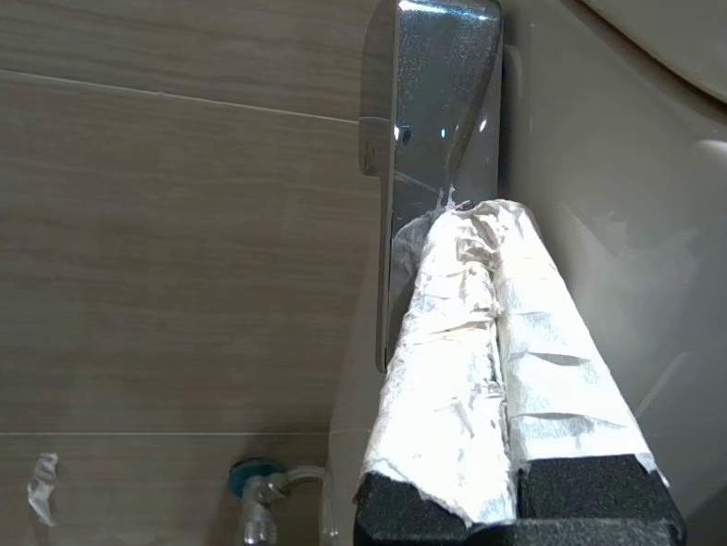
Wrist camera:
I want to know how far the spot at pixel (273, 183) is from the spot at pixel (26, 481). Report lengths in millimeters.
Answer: It comes to 421 mm.
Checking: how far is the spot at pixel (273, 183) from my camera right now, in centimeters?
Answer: About 39.7 cm.
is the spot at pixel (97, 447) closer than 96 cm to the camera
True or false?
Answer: True
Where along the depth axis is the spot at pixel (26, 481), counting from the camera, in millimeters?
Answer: Roughly 606 mm.
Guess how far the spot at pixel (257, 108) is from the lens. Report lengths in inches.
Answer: Maybe 13.9 in.
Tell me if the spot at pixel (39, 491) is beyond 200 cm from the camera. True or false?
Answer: False
